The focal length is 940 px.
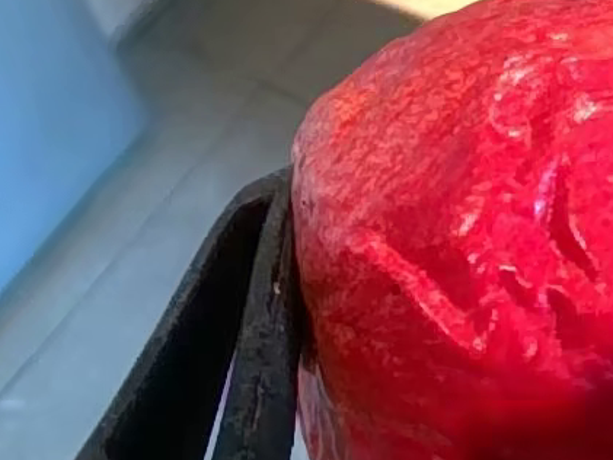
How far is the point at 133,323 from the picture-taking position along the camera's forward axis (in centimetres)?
118.3

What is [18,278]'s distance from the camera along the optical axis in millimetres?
1241

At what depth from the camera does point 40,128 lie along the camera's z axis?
3.761 feet

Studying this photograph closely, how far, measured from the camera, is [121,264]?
1233 millimetres

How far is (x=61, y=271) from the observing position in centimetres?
124.0

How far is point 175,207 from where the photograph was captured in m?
1.260

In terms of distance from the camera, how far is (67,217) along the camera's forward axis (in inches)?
49.76

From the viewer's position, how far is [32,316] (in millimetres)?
1215

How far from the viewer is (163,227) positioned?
124.7cm
